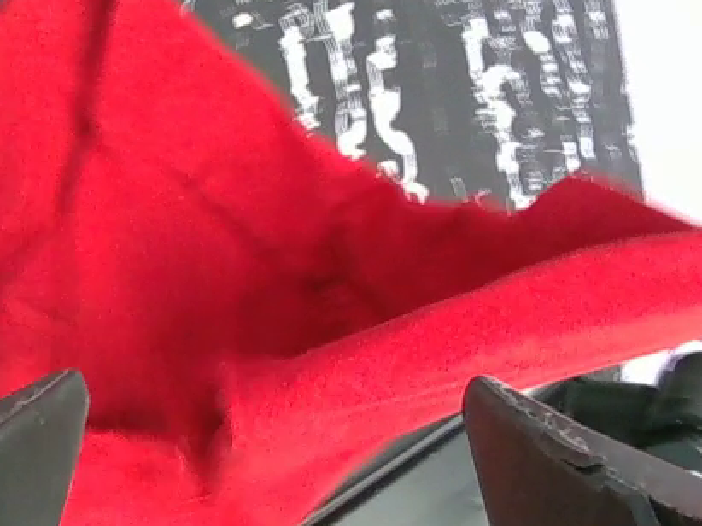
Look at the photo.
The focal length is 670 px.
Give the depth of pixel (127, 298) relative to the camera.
30.6 cm
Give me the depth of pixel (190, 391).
31.4 cm
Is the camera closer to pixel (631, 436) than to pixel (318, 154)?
No
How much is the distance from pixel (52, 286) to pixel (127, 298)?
3.6 cm
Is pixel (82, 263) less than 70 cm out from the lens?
Yes
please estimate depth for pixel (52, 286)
28.3 cm
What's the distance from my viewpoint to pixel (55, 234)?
28.7 cm
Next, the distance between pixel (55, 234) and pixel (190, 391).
9.7 cm
